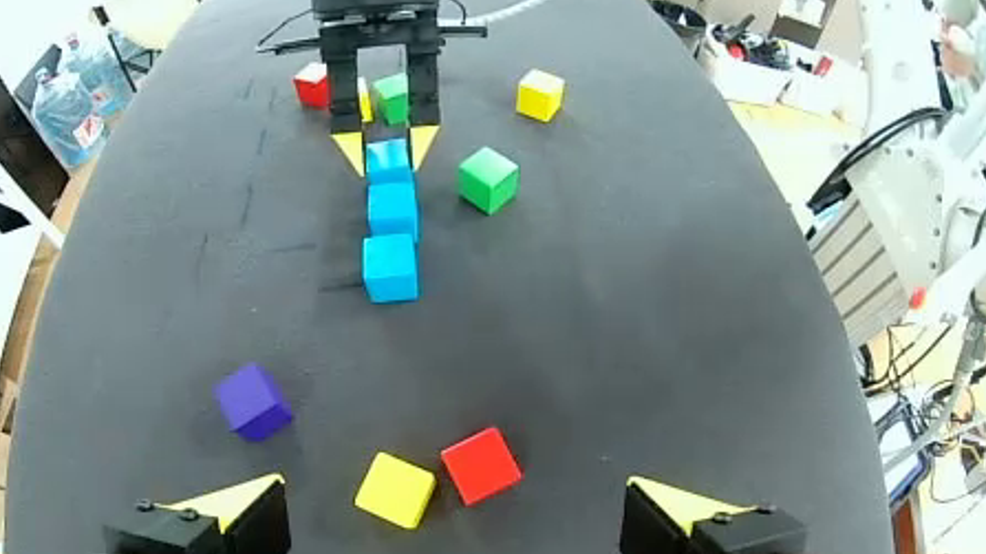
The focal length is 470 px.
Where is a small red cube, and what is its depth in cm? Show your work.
Pixel: (484, 469)
Edge pixels: (452, 480), (507, 452)
Span in pixels = sqrt((507 - 452)^2 + (480 - 452)^2) = 62 px
Physical span: about 3.0 cm
Distance from the camera = focal length * physical span / span in pixels = 470 * 3.0 / 62 = 22.7 cm
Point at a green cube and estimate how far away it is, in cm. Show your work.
Pixel: (488, 177)
Edge pixels: (467, 200), (508, 160)
Span in pixels = sqrt((508 - 467)^2 + (200 - 160)^2) = 57 px
Physical span: about 4.0 cm
Distance from the camera = focal length * physical span / span in pixels = 470 * 4.0 / 57 = 33.0 cm
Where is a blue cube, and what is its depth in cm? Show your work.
Pixel: (391, 254)
Edge pixels: (390, 235), (390, 301)
Span in pixels = 301 - 235 = 66 px
Physical span: about 4.0 cm
Distance from the camera = focal length * physical span / span in pixels = 470 * 4.0 / 66 = 28.5 cm
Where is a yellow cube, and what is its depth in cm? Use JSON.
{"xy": [395, 491], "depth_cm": 21.2}
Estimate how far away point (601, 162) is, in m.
0.35
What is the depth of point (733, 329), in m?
0.28
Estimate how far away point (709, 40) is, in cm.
145.3
